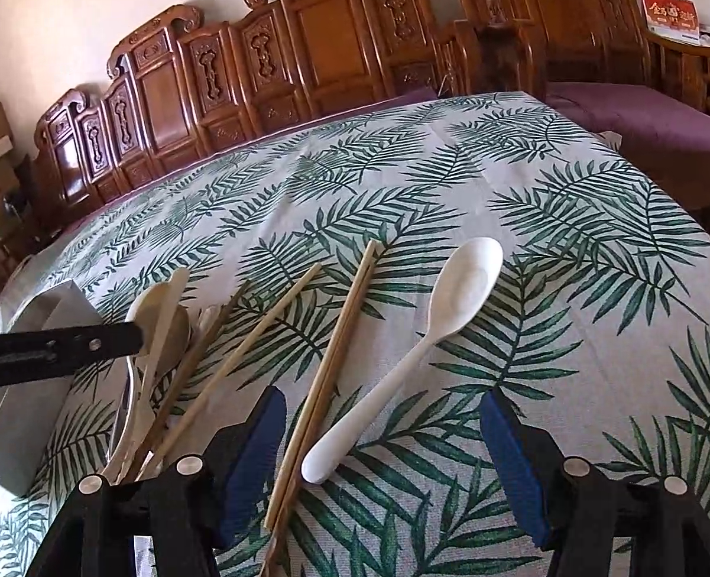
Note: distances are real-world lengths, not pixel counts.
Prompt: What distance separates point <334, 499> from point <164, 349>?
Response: 14.8 centimetres

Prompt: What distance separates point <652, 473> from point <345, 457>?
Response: 13.2 centimetres

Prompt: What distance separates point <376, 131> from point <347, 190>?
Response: 18.9 centimetres

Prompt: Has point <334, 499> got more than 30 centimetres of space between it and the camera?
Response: no

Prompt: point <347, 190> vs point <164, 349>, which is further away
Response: point <347, 190>

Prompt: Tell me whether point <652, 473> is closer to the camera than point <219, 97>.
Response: yes

